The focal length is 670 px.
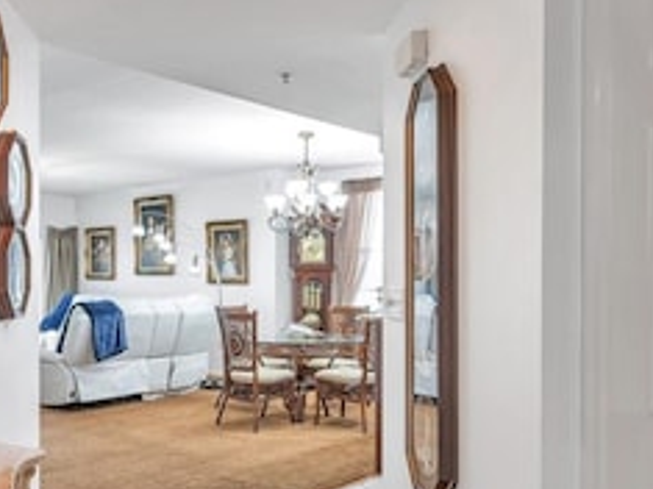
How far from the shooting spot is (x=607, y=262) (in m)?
1.43

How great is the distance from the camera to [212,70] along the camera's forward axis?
3.05 meters

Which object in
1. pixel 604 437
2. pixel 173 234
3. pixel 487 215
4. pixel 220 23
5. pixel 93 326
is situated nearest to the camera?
pixel 604 437

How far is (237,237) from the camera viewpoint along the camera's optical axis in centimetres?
797

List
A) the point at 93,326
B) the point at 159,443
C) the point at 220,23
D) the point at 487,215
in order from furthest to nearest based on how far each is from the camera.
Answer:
the point at 93,326 → the point at 159,443 → the point at 220,23 → the point at 487,215

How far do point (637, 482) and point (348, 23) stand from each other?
180 centimetres

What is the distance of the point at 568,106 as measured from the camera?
1.43 meters

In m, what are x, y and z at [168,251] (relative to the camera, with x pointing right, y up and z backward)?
(-2.16, -0.11, -8.54)

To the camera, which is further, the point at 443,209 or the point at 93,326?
the point at 93,326

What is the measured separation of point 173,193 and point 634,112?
25.1ft

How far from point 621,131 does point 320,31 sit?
1457 mm

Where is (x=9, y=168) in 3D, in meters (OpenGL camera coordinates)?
(-1.00, 0.24, -1.97)

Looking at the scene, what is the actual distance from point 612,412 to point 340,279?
6018 mm

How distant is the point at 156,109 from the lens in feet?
16.1

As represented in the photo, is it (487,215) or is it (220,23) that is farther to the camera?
(220,23)

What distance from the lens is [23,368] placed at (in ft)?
7.09

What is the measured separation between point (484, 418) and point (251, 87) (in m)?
2.18

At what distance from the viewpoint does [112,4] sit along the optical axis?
2242 millimetres

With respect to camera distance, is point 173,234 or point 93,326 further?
point 173,234

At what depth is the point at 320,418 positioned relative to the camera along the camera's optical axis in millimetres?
5848

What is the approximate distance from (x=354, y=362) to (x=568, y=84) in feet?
16.1

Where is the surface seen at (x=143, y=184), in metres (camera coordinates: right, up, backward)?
(-2.56, 0.79, -8.76)

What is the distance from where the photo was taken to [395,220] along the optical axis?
257cm
